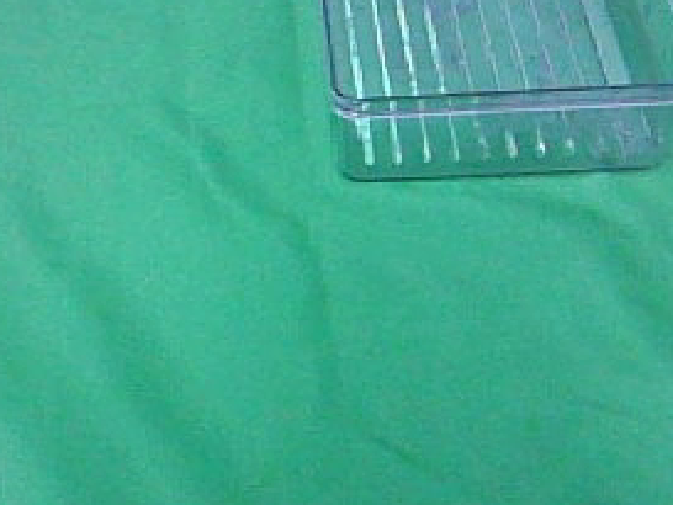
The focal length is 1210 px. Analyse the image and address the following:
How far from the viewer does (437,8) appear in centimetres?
51.8

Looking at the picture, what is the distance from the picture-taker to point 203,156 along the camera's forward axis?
0.47 m

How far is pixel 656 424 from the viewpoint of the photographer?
0.41 metres

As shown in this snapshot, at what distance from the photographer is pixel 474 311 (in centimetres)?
42.8

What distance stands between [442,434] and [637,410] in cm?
6.4

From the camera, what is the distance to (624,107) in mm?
443

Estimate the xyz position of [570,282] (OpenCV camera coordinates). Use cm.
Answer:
(8.2, 1.0, 43.8)

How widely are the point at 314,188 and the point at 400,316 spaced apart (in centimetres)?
6.4

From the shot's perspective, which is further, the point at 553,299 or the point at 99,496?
the point at 553,299

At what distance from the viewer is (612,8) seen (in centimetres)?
51.7

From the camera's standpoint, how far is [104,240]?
1.443 ft

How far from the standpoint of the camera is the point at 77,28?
503 mm

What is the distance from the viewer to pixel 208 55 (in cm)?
49.8

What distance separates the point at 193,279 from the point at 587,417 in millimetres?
141

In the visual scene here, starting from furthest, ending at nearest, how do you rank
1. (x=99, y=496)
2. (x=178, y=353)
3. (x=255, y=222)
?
(x=255, y=222), (x=178, y=353), (x=99, y=496)

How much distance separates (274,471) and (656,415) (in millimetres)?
125

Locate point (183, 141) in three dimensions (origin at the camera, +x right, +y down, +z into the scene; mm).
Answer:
(-60, -43, 469)

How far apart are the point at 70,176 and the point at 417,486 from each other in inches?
6.94

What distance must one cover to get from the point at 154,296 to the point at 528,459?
0.450 feet

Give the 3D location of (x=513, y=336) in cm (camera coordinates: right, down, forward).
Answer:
(6.0, 2.8, 42.3)

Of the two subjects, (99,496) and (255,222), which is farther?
(255,222)

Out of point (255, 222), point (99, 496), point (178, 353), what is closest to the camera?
point (99, 496)
